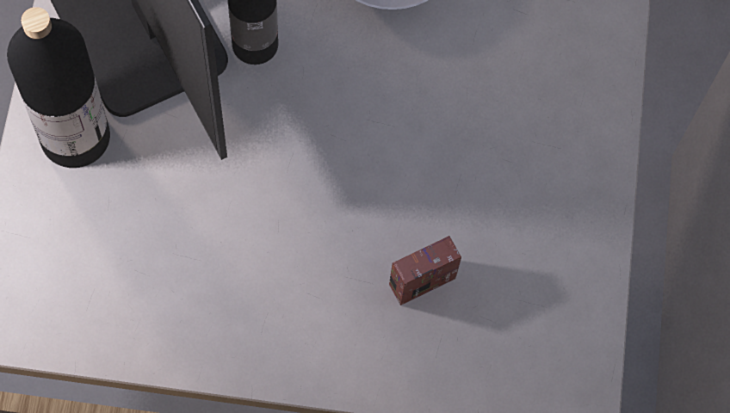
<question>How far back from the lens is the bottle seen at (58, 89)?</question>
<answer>1.77 meters</answer>
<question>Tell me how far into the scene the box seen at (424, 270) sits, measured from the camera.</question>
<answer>1.85 meters</answer>
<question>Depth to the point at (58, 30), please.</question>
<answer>1.73 meters</answer>
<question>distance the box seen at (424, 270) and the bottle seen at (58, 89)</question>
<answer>0.47 meters</answer>
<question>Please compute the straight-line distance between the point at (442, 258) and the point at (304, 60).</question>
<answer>0.35 meters</answer>
